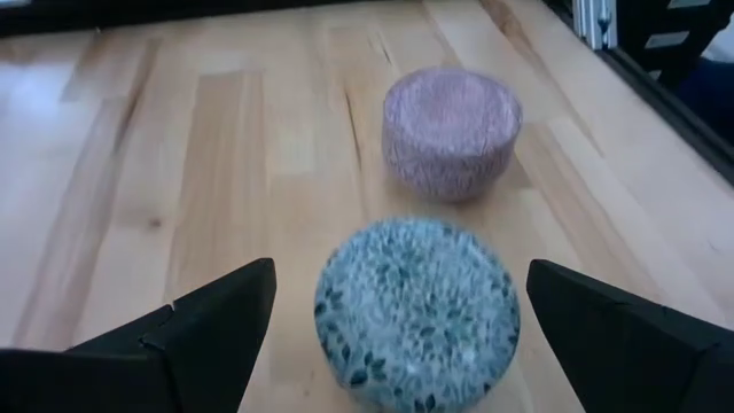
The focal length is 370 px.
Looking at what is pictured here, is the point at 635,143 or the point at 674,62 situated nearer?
the point at 635,143

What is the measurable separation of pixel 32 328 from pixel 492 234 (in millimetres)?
218

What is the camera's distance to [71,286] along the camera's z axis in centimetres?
17.3

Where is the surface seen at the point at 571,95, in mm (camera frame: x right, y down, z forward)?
(146, -83, 267)

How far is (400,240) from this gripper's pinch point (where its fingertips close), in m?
0.021

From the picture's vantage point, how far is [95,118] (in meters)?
0.247

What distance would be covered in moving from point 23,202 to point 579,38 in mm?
414

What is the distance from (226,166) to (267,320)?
14.5cm

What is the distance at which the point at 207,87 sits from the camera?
0.880 ft

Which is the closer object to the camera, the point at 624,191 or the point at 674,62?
the point at 624,191

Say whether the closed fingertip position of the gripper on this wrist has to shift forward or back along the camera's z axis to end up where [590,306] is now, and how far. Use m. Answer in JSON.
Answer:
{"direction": "back", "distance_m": 0.028}

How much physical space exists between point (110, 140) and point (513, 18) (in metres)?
0.342

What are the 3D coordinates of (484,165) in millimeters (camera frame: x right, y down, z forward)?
(53, -21, 174)

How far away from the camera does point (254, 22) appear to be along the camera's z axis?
335 millimetres

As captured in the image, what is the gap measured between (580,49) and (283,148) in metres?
0.258

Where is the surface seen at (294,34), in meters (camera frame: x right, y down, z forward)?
(-0.066, -0.152, 0.319)

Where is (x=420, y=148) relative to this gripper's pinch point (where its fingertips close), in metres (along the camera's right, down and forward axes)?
(0.013, -0.047, 0.061)

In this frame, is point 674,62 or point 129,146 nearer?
point 129,146

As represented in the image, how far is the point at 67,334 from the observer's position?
0.159 meters

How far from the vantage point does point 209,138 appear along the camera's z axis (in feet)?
0.773

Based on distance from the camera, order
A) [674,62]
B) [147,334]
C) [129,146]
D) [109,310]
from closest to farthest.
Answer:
[147,334]
[109,310]
[129,146]
[674,62]

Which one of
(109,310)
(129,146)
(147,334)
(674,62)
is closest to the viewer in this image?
(147,334)

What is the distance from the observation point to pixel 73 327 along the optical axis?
16.1cm

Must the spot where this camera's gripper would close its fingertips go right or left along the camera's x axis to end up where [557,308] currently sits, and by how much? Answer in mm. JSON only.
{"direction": "right", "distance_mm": 37}

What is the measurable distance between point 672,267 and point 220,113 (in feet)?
0.911

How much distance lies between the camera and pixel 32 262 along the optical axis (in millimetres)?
181

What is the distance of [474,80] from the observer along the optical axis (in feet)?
0.628
